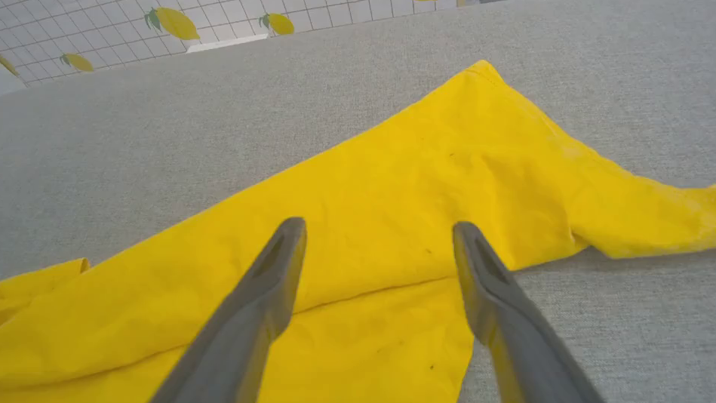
Estimate the camera's range to point (653, 208).
Around 16.7 cm.
Distance of point (679, 10) from the lens?
Around 30.7 cm.
Give me the range from the camera to point (68, 66).
Around 103.0 cm.
Guess how far point (324, 318) is from the lens.
Around 19.4 cm.
Between point (112, 63) and point (618, 103), which is nearer the lens?
Point (618, 103).
From where this photo was taken, how far away is point (132, 18)?
Around 91.5 cm.
